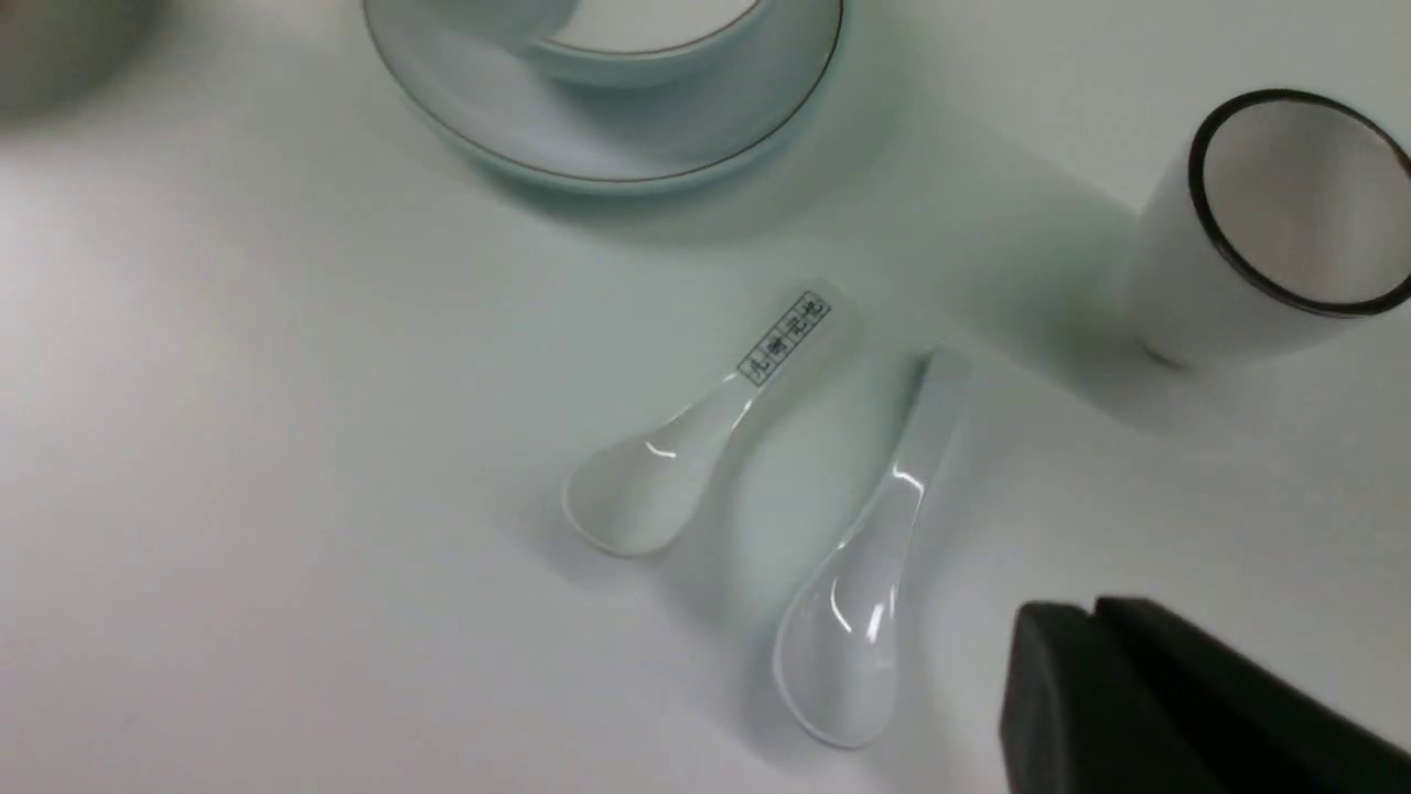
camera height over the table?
0.318 metres.
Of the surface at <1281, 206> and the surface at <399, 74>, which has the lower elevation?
The surface at <399, 74>.
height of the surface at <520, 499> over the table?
0.000 metres.
